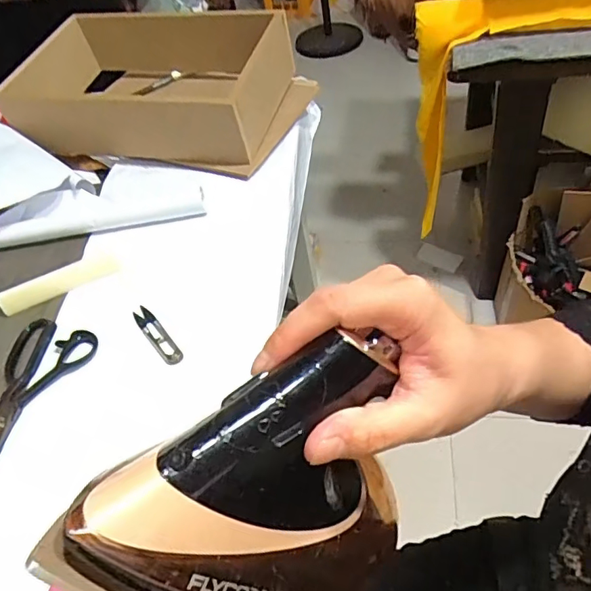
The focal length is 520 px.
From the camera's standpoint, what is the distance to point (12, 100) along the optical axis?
796 mm

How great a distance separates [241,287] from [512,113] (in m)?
0.692

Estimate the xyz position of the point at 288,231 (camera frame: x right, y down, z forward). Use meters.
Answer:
(-0.010, -0.087, 0.704)

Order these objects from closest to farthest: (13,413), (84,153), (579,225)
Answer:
(13,413)
(84,153)
(579,225)

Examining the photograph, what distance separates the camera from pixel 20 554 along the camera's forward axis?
450 mm

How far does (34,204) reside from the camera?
732 millimetres

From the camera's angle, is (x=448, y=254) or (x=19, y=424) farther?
(x=448, y=254)

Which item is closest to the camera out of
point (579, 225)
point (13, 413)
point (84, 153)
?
point (13, 413)

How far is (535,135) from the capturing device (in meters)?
1.072

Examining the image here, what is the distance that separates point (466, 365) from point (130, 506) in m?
0.149

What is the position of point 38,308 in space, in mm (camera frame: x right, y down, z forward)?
(-313, 15, 644)

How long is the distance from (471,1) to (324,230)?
0.851 meters

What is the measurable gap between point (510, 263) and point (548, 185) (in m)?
0.190

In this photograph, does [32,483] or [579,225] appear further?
[579,225]

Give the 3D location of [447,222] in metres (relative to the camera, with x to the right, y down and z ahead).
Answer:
(0.528, -0.254, 1.777)

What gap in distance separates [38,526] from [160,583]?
35.3 cm

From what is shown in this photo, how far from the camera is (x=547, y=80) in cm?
86.3

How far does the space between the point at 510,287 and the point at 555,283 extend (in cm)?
9.1

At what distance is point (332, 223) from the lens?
1623 millimetres

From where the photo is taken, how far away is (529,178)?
1.231 meters

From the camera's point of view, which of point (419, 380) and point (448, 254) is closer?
point (419, 380)

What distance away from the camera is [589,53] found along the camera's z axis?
804 mm

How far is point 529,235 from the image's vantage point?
3.892 feet
